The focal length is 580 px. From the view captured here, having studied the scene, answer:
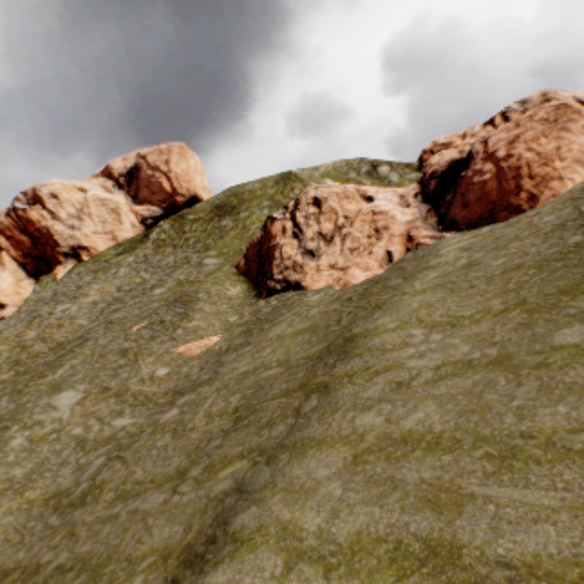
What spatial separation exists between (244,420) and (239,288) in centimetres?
2059

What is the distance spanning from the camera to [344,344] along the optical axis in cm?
1938

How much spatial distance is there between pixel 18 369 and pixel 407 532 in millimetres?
35104

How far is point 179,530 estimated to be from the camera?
1359 cm

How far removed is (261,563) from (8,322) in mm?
50776

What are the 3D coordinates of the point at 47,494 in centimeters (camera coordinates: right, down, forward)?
(-890, 742, 2101)

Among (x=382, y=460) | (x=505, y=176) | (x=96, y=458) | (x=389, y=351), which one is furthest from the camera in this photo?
(x=505, y=176)

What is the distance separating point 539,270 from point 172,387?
16281 millimetres

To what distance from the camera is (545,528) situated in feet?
29.5

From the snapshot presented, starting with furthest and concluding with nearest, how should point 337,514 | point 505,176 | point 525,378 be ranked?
point 505,176, point 525,378, point 337,514

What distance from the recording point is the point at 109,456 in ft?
71.0

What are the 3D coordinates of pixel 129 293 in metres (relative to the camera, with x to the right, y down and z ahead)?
(-13.47, 0.25, 48.03)

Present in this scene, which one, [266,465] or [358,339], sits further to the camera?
[358,339]

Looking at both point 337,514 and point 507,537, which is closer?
point 507,537

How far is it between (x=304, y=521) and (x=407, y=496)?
2025mm

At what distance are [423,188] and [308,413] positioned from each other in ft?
72.8

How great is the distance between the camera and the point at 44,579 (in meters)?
15.1

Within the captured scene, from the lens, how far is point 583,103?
51.1 metres

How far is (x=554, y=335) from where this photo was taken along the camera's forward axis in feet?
47.3

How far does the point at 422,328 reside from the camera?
18278 millimetres

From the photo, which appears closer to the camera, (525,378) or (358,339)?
(525,378)

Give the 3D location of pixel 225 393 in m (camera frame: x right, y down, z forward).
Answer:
(-2.54, 3.88, 21.88)

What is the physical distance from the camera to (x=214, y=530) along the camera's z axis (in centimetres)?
1251
